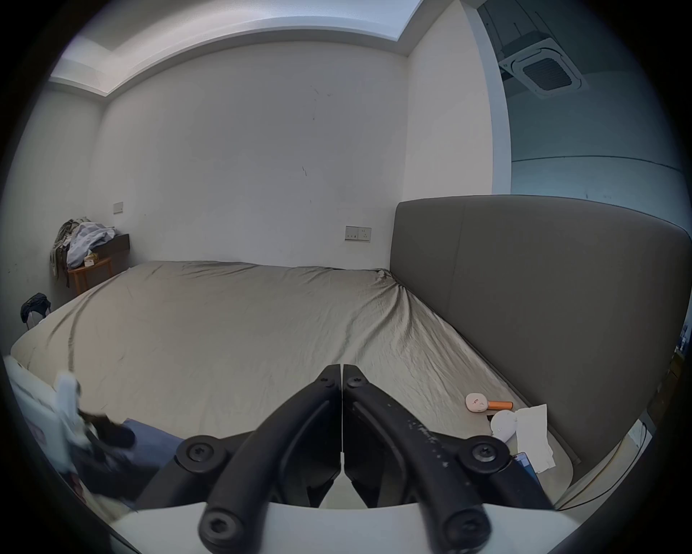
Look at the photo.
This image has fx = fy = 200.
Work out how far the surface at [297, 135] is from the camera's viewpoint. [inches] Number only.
44.0

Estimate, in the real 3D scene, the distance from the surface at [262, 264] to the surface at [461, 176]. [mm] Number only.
1293

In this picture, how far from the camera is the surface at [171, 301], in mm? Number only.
670

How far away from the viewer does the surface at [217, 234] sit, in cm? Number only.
123.3

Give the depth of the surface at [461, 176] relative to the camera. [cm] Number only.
70.7

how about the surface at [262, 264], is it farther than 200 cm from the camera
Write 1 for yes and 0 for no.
0

